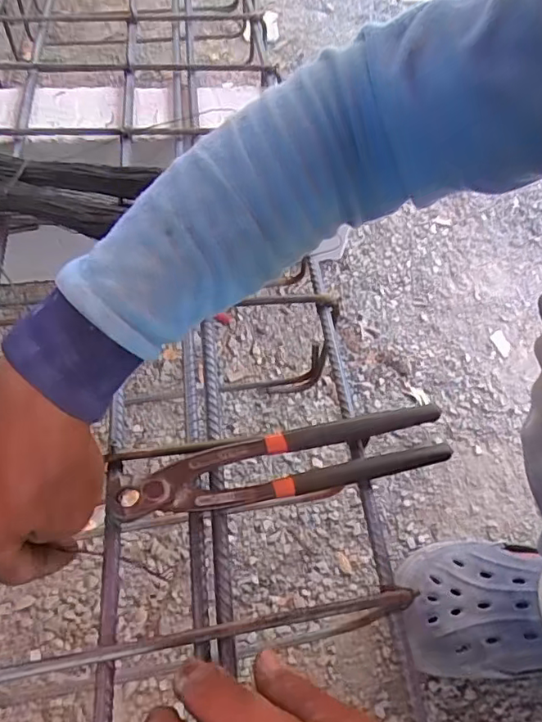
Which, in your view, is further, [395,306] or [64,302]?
[395,306]

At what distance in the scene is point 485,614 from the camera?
45.0 centimetres

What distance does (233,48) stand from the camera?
1.054 metres

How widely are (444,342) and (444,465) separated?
6.90 inches

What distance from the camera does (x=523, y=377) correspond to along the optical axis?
66.8cm

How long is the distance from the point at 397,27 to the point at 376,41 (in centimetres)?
1.1

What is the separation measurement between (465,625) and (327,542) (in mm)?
140

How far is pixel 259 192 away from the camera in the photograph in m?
0.270

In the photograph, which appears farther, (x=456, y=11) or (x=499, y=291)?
(x=499, y=291)

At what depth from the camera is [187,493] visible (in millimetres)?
338

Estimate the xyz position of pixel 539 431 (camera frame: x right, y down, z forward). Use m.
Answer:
(0.120, 0.032, 0.246)

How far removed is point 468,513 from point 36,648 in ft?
1.379

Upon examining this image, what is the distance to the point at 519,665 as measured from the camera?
0.435m

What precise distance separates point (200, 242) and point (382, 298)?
50.1 cm

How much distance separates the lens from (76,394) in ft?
0.842

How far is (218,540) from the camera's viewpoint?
1.105 ft

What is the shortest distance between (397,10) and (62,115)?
41.66 inches

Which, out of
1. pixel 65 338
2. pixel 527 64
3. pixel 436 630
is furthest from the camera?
pixel 436 630

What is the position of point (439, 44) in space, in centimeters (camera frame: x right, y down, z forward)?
(7.3, -13.8, 24.0)

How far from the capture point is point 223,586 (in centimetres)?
32.4

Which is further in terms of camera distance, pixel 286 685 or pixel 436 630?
pixel 436 630

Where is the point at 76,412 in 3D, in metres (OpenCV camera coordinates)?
(-0.091, 0.024, 0.259)

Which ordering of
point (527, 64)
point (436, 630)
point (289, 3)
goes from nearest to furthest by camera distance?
1. point (527, 64)
2. point (436, 630)
3. point (289, 3)
